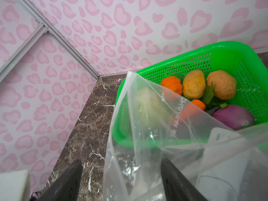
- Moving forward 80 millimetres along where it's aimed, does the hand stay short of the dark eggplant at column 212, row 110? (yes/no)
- Yes
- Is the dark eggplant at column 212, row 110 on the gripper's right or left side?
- Right
